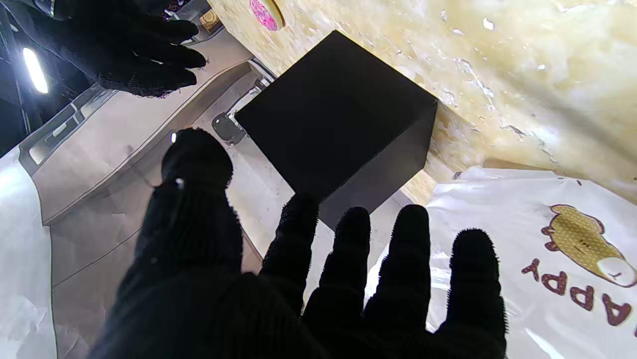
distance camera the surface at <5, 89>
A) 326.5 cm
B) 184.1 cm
A
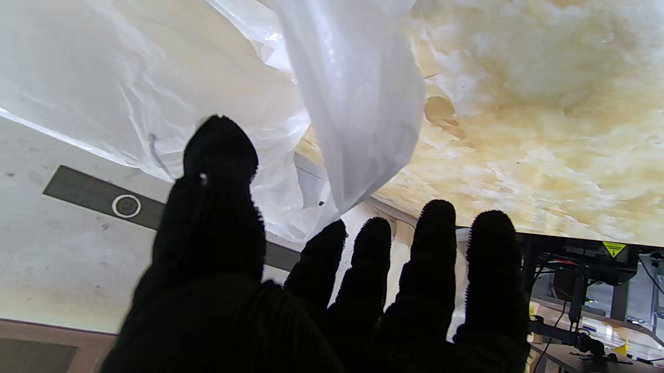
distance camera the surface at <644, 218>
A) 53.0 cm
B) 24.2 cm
B
